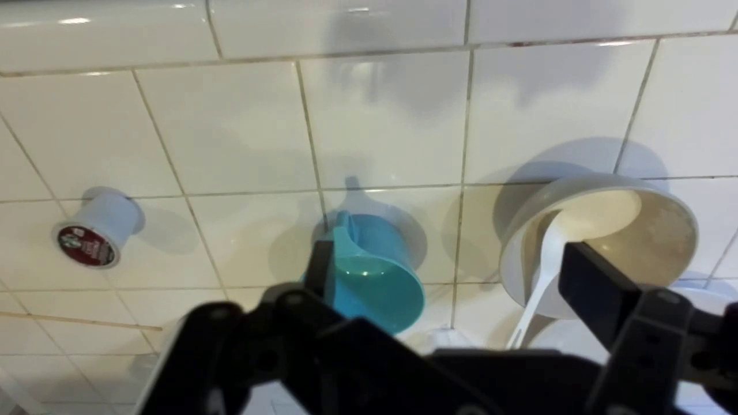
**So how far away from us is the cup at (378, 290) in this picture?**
About 36.8 cm from the camera.

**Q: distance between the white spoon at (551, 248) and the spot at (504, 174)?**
roughly 6.6 cm

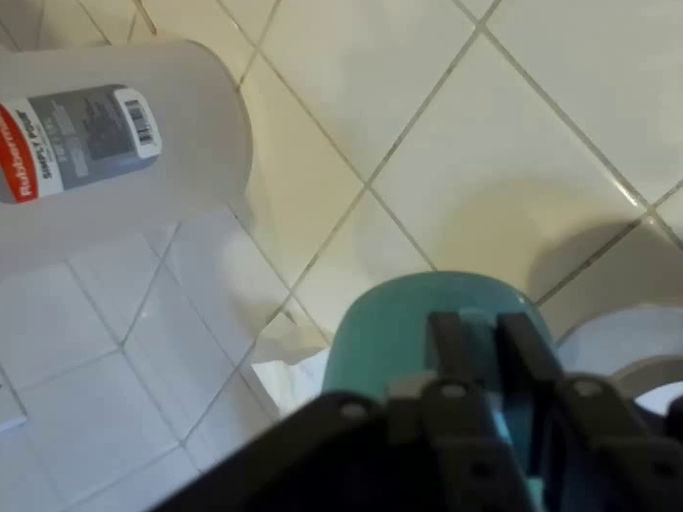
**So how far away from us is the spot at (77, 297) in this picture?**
About 68.7 cm from the camera.

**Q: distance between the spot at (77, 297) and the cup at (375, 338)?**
roughly 55.8 cm

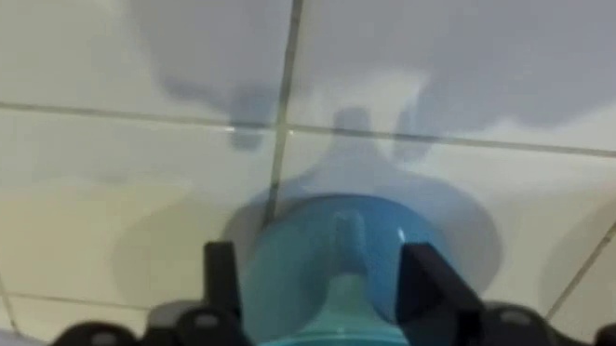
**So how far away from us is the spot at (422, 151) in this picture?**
About 21.7 cm from the camera.

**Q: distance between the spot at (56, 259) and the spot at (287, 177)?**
roughly 10.5 cm

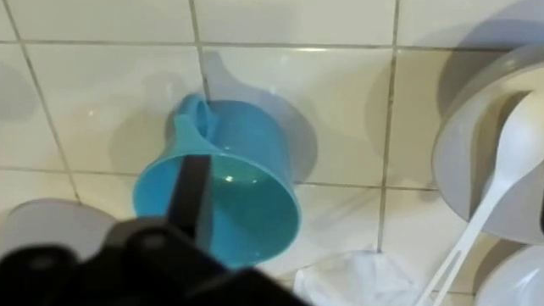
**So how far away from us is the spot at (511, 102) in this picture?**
About 33.3 cm from the camera.

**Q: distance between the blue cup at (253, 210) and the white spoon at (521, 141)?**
roughly 16.2 cm

